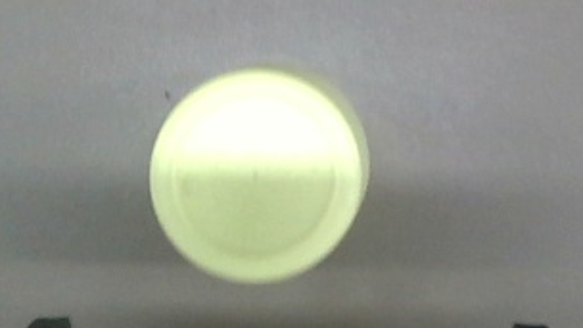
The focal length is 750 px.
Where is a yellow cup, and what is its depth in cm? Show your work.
Location: (259, 156)
Edges: (150, 176), (367, 176)
Apparent size = 367 - 150 = 217 px
Real size ≈ 5.7 cm
Distance = focal length × real size / apparent size = 750 × 5.7 / 217 = 19.7 cm
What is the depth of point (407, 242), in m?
0.279
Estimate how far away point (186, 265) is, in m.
0.273
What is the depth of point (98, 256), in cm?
27.1
